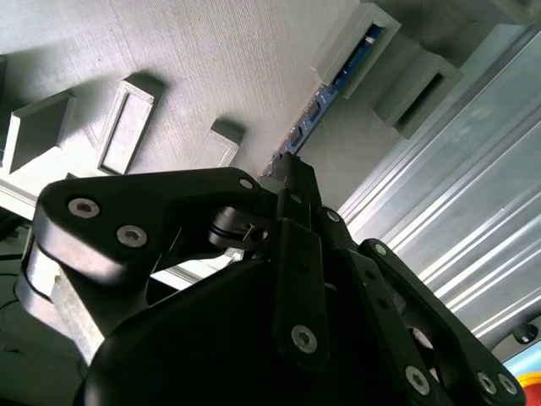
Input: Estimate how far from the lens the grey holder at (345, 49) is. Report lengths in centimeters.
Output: The z-distance from the camera to the grey holder at (345, 49) is 13.7 centimeters.
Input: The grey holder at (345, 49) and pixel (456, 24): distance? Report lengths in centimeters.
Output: The straight-line distance between the grey holder at (345, 49) and pixel (456, 24) is 5.9 centimeters.
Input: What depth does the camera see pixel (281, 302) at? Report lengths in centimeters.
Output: The camera is separated from pixel (281, 302) by 7.3 centimeters.
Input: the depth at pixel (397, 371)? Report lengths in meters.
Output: Pixel (397, 371) appears at a camera distance of 0.067 meters.
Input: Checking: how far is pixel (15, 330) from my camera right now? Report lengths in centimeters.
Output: The z-distance from the camera to pixel (15, 330) is 146.4 centimeters.
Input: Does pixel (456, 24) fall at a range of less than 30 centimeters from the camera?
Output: yep
